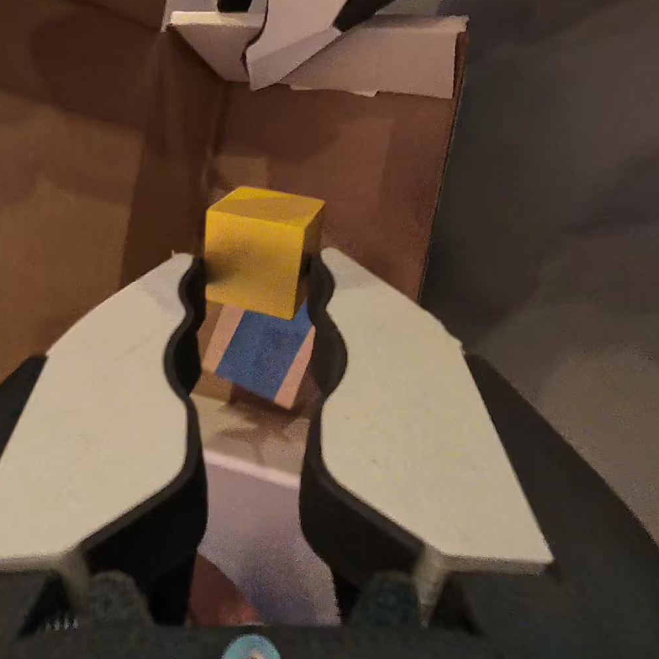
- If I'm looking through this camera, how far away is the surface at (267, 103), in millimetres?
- 230 millimeters
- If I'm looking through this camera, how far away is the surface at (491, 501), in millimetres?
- 73 millimeters
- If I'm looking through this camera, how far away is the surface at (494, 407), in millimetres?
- 88 millimeters
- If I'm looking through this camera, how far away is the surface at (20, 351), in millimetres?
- 172 millimeters
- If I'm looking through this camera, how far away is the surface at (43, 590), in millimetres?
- 57 millimeters
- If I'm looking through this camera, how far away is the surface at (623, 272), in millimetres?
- 210 millimeters
